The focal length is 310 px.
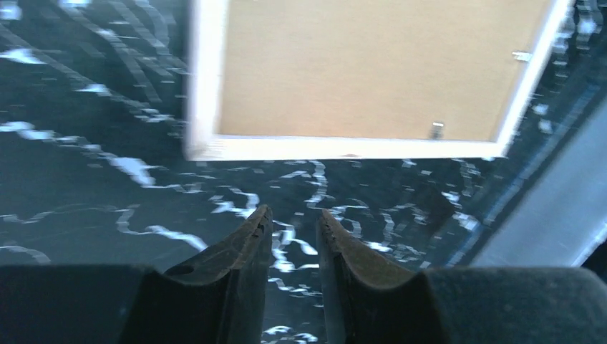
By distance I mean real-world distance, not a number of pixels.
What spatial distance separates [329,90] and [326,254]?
15.5 cm

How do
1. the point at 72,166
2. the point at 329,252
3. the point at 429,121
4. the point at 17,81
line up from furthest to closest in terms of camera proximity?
the point at 429,121
the point at 72,166
the point at 17,81
the point at 329,252

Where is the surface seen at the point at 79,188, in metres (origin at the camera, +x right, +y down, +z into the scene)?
(-0.136, 0.009, 0.192)

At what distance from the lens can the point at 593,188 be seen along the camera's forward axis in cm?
56.4

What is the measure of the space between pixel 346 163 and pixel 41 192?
0.220 meters

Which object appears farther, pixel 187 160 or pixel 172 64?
pixel 187 160

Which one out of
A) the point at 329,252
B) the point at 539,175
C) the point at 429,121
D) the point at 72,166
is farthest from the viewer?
the point at 539,175

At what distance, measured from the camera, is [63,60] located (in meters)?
0.163

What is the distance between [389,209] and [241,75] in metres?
0.215

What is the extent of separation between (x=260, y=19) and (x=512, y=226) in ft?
1.634

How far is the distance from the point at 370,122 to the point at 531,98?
0.804 ft

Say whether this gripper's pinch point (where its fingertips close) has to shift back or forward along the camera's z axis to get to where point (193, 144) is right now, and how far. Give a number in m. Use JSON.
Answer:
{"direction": "forward", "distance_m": 0.042}

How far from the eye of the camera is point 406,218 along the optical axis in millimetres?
352

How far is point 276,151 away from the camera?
0.220 meters

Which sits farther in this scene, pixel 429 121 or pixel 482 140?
pixel 482 140

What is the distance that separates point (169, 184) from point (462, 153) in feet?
0.933

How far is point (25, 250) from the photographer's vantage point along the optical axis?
7.57 inches

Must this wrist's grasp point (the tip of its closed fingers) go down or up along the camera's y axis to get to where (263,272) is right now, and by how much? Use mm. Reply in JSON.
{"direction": "down", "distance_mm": 20}

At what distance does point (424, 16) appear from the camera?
23.7 cm

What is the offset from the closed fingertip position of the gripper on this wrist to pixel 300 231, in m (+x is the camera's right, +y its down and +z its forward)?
(0.005, 0.034, 0.138)

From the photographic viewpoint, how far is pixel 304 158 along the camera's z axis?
0.763ft

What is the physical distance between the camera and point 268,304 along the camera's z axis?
31.0 centimetres

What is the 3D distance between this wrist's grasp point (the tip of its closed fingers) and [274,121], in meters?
0.090

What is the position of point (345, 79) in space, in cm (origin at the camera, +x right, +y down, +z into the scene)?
(3.5, -7.1, 23.0)

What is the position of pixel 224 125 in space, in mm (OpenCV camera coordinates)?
(-48, -33, 204)

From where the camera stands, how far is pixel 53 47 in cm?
15.9
